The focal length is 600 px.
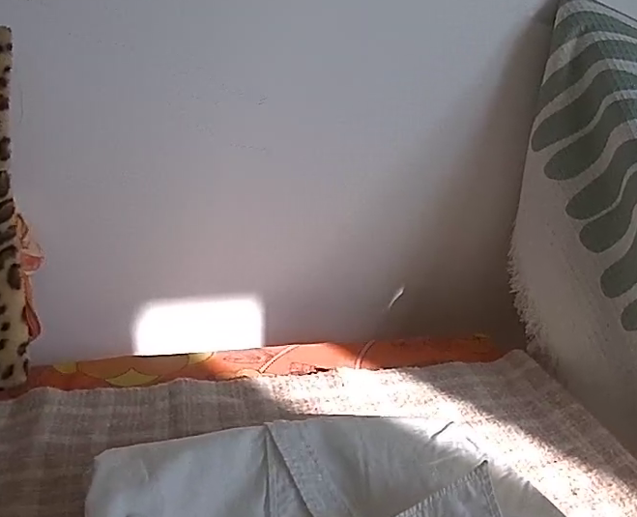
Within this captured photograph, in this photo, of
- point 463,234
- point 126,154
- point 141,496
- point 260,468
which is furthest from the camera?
point 463,234

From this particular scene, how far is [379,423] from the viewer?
388mm

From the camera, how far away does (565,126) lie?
1.944 feet

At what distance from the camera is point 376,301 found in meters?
0.70

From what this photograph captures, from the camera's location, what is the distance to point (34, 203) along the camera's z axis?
1.847 feet

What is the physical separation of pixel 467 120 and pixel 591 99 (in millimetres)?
141

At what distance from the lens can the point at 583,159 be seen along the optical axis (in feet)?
1.90

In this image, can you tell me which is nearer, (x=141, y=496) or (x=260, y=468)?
(x=141, y=496)

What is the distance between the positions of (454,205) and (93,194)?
15.45 inches

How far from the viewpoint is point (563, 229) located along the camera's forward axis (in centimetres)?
58.7

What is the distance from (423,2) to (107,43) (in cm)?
32.0

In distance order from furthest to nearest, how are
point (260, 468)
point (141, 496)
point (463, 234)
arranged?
point (463, 234) → point (260, 468) → point (141, 496)

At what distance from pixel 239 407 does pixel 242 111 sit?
0.976 ft

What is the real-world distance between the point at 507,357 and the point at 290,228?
262mm

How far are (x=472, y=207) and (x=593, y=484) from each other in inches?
14.57

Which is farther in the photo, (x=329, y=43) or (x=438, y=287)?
(x=438, y=287)

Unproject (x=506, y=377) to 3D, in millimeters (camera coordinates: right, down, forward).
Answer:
(176, 106, 531)

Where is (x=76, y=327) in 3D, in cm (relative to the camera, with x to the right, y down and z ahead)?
(-26.5, 6.6, 61.9)

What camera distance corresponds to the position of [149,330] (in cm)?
64.3

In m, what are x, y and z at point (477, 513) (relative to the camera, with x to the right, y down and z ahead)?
(0.085, 0.133, 0.289)

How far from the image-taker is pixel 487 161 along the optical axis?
668 millimetres

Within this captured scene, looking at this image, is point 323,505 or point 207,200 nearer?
point 323,505

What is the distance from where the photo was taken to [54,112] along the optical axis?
54.2 centimetres
